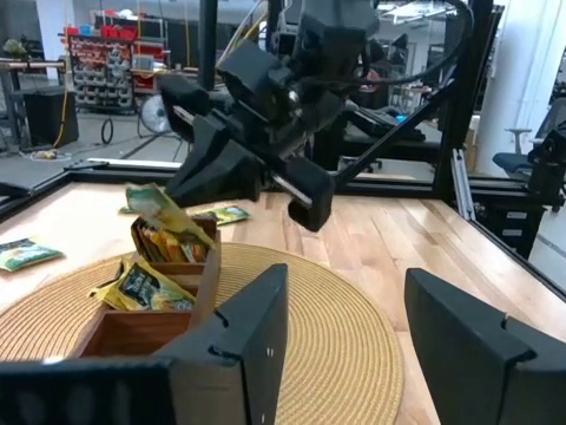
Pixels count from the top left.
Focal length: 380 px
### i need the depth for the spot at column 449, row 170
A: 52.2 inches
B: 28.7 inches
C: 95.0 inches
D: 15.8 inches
B

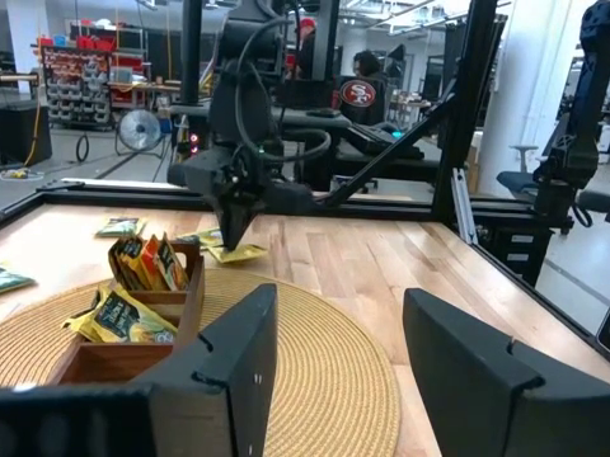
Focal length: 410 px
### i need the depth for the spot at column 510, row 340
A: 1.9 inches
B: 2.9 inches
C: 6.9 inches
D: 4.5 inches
B

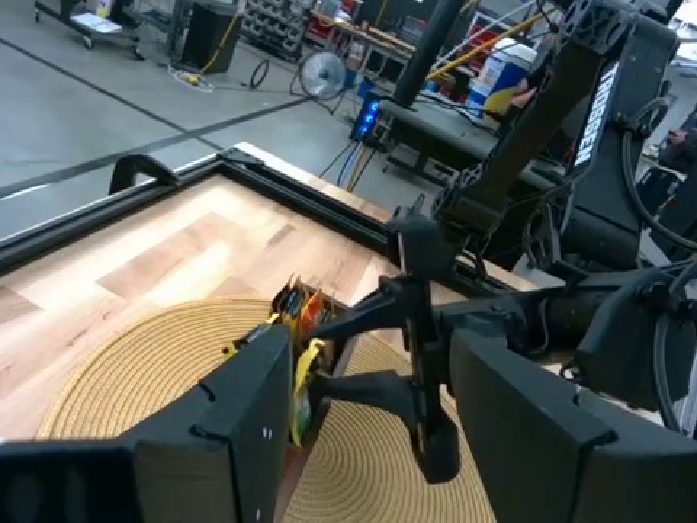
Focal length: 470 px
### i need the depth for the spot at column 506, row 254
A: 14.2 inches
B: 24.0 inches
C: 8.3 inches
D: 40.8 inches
D

